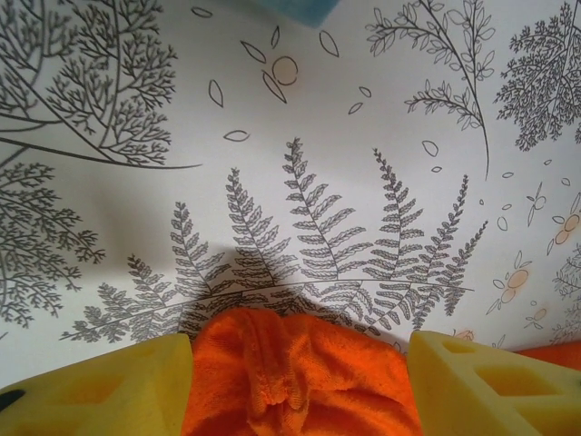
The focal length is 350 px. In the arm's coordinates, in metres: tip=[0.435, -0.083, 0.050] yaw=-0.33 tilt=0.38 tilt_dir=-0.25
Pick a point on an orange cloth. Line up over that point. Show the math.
Orange cloth: pixel (297, 374)
Where the gripper would land: (264, 282)
Error right in the image ≈ 0.004 m
Error up in the image ≈ -0.028 m
Image right, in the arm's axes = (cos(yaw), sin(yaw)) = (cos(-0.33), sin(-0.33)) = (0.946, -0.324)
Image up, in the arm's axes = (-sin(yaw), cos(yaw)) = (0.324, 0.946)
Move = error right × image right + error up × image up = 0.004 × (0.946, -0.324) + (-0.028) × (0.324, 0.946) = (-0.005, -0.028) m
Goal = tip + move = (0.435, -0.083) + (-0.005, -0.028) = (0.430, -0.111) m
Length of the move = √((-0.005)² + (-0.028)²) = 0.028 m
Already lined up (within 0.02 m)? 0.028 ≥ 0.02, so no
